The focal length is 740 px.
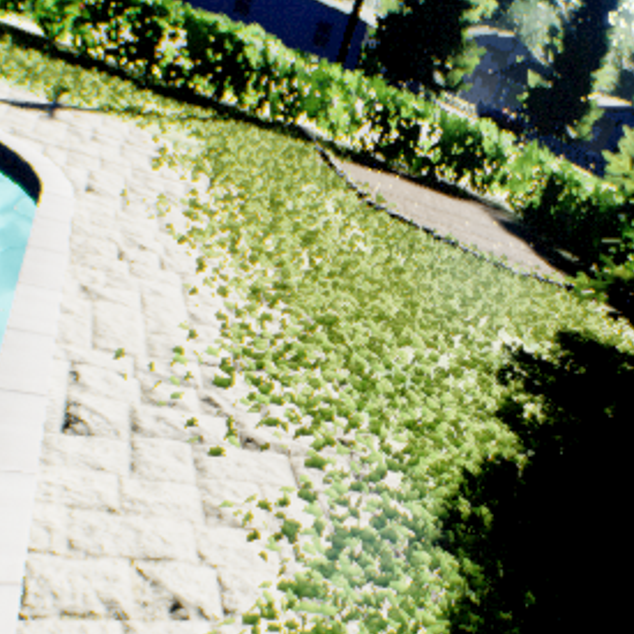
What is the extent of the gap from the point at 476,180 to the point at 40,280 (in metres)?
15.7

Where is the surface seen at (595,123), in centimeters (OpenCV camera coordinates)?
(2920, -1993, 7542)

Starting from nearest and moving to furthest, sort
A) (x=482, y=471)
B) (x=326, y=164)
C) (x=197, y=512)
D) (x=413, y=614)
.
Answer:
(x=413, y=614), (x=197, y=512), (x=482, y=471), (x=326, y=164)

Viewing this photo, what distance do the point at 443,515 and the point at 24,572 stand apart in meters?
2.64

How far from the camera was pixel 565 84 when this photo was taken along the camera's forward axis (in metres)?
58.3

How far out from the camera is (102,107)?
13.5 m

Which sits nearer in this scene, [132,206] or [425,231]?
[132,206]

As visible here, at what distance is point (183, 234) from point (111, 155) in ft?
9.01

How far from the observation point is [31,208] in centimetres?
942

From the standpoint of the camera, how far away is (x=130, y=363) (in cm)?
571

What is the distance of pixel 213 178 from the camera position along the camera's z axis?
11.6 metres

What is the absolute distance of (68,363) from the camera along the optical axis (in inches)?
214

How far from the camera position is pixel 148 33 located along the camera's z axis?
1748 centimetres

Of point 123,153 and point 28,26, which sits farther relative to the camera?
point 28,26

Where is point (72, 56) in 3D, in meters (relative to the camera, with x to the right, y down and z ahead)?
(-5.03, -5.43, 17.38)

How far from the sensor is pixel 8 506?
3882 mm

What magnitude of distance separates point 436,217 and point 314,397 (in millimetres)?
10259

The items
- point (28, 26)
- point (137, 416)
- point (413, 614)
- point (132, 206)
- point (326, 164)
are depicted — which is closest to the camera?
point (413, 614)

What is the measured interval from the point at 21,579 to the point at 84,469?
981 mm

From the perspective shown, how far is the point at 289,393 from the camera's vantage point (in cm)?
593

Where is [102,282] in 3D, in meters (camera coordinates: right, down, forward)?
(-1.82, -0.26, 6.90)

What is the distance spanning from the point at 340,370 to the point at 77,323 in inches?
86.2

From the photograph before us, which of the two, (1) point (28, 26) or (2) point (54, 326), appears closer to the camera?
(2) point (54, 326)
